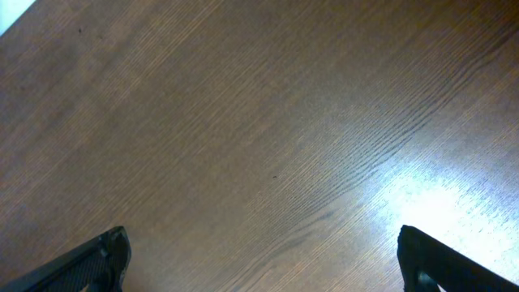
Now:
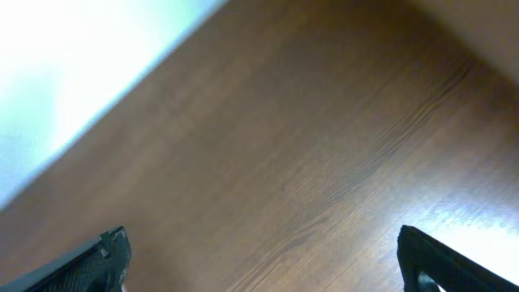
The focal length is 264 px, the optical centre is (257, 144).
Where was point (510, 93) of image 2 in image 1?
out of view
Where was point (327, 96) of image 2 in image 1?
[340, 44]
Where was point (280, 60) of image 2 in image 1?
out of view
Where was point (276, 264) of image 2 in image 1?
[266, 270]
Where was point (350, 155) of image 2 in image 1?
[367, 130]
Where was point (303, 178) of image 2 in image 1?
[303, 161]
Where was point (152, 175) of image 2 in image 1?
[83, 159]
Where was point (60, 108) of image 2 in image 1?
out of view
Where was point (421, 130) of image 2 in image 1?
[459, 97]
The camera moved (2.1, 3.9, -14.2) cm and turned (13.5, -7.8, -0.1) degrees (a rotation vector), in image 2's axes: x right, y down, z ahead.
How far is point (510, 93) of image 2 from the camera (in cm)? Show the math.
Match in image 1: out of view, so can't triangulate
Estimated depth: about 42.8 cm
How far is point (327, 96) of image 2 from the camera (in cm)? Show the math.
Match in image 1: (340, 44)
Lens distortion: small
Without the rotation = (340, 44) rotated by (-13.5, 7.8, 0.1) degrees = (375, 107)
Parallax in x = 375 - 327 = 48 px
Pixels from centre = 375 - 257 = 118 px
Depth = (focal length * move right - pixels from centre * move ahead) / parallax = (264 * 2.1 - 118 * (-14.2)) / 48 = (554.4 - (-1675.6)) / 48 = 2230 / 48 = 46.5 cm
